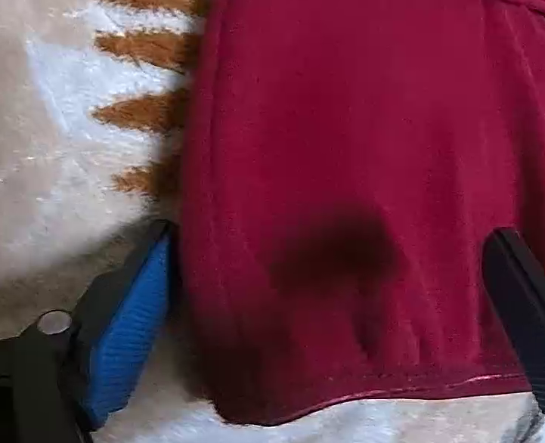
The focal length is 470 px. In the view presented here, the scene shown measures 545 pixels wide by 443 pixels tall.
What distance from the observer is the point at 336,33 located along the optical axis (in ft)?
0.496

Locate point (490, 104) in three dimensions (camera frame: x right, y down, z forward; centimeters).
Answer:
(10.2, -5.2, 19.6)

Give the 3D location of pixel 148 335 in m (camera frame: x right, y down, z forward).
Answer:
(-0.027, 0.026, 0.098)

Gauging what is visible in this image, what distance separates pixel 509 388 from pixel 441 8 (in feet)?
0.570

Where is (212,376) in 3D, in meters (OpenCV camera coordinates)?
(-0.015, 0.037, 0.107)

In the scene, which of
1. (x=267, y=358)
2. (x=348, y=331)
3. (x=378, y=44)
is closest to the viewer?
(x=267, y=358)

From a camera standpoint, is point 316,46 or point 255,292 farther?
point 316,46

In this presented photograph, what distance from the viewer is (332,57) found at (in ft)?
0.487

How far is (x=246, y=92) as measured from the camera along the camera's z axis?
0.123m

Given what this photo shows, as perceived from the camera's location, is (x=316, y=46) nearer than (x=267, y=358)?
No

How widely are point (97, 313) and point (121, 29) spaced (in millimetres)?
80

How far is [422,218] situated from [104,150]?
10.7 cm

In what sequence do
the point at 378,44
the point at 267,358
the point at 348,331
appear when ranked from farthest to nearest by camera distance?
1. the point at 378,44
2. the point at 348,331
3. the point at 267,358

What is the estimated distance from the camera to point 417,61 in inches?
6.88

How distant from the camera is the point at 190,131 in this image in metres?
0.114

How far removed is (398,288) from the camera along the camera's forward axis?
14.1cm

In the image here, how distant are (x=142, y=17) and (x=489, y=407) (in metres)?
0.199

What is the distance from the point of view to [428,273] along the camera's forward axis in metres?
0.153

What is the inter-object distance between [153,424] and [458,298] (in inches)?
4.27

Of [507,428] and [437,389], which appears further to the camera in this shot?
[507,428]

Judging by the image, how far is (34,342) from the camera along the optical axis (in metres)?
0.075

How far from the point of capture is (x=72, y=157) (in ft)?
0.361

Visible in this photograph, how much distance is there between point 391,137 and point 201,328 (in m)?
0.095
